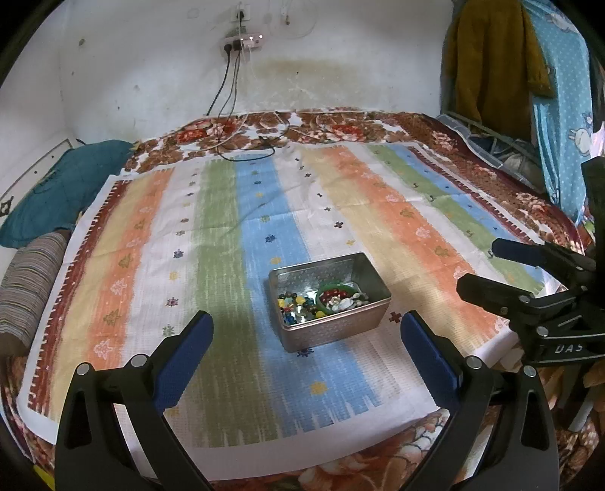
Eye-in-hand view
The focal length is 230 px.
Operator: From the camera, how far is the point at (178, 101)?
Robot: 78.1cm.
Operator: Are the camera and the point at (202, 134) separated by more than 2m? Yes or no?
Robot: No.
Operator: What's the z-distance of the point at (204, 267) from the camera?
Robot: 38.5cm.
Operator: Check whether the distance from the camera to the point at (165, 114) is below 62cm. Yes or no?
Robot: No.
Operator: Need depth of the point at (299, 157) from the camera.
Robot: 72.1cm.
